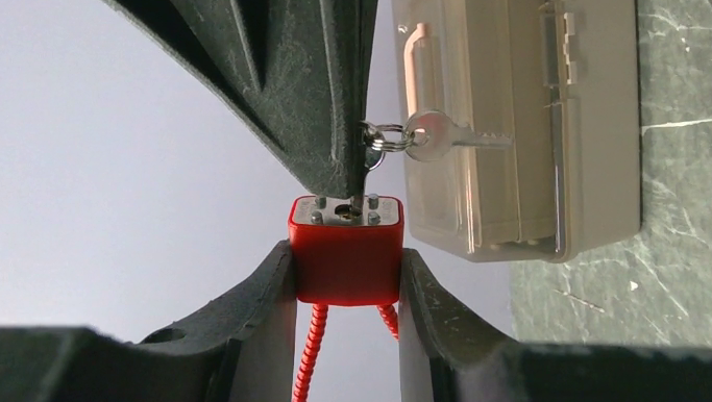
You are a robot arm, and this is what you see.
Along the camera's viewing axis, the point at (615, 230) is 18.4 in out.
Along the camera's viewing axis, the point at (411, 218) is 23.1 in out.
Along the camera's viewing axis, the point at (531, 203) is 17.9 in out.
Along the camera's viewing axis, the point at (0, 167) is 23.7 in out.
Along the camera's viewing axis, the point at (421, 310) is 3.5 in out.
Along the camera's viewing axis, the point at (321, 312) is 5.4 in out.
